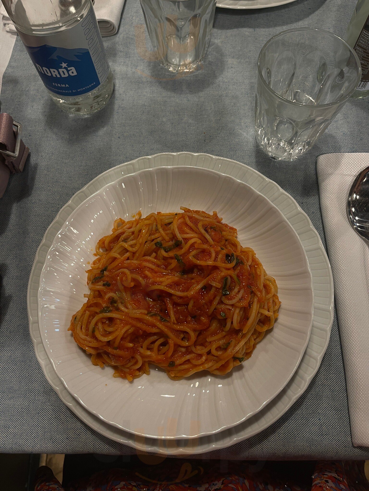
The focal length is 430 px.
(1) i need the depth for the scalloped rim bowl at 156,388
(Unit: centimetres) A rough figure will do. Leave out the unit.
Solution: 33
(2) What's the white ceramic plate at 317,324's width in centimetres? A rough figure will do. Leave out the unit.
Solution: 24
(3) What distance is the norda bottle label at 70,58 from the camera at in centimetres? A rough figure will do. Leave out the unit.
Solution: 38
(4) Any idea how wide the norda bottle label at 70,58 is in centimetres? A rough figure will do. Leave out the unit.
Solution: 8
